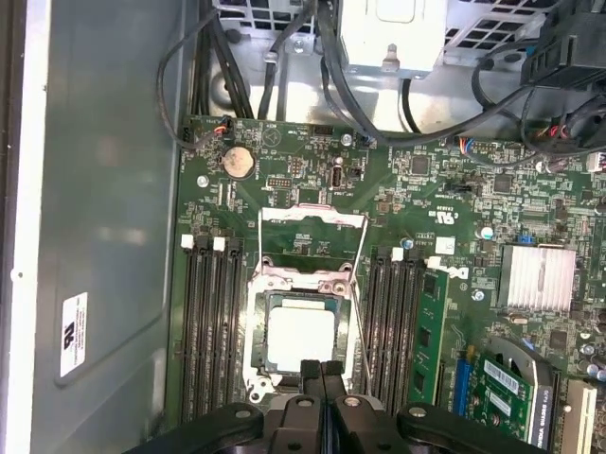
depth of the green circuit board at 399,203
In inches, please. Round it. Answer in JSON.
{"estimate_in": 10}
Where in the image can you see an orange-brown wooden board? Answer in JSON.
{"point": null}
